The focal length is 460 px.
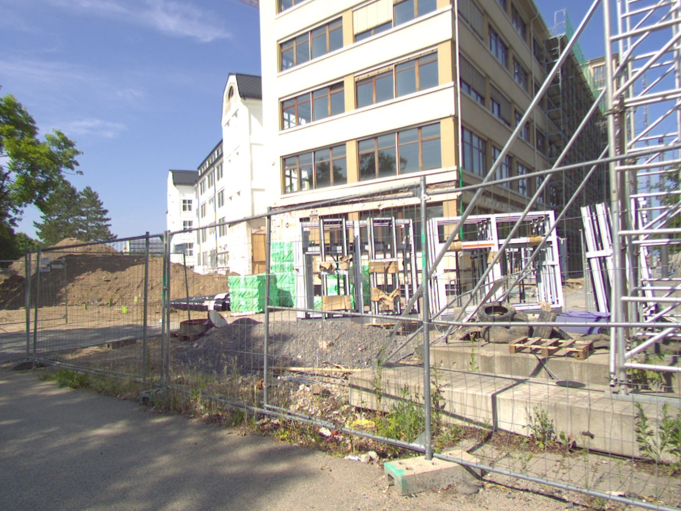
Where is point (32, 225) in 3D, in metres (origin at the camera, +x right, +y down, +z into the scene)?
(-53.56, -5.15, 74.91)

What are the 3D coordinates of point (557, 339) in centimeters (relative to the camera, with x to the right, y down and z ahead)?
(266, 101, 594)

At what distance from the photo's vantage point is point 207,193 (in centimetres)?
7150

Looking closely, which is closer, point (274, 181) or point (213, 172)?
point (274, 181)

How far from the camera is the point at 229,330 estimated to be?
8.66 m

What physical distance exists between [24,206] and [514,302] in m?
21.1

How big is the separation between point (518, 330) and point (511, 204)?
2875 cm

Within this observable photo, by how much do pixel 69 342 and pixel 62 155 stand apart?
16.2m

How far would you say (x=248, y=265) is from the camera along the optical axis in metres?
42.2

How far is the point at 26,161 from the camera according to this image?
19540mm

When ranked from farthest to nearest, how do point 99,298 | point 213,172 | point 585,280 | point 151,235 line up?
point 213,172 > point 99,298 > point 585,280 > point 151,235

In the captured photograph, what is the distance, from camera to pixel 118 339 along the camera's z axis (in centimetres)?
1052

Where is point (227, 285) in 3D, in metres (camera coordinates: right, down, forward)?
(-4.82, 1.23, 19.16)

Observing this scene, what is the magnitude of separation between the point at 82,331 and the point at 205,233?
213 ft

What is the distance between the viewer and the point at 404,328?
9901 millimetres

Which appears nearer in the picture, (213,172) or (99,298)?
(99,298)

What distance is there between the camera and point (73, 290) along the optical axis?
20.4 meters

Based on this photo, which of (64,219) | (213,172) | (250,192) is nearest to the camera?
(250,192)

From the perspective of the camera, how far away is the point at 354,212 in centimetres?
2730

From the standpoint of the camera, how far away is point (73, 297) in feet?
65.4

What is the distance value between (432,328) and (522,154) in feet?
95.7

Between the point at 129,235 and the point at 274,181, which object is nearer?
the point at 129,235

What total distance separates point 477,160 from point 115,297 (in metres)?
24.6
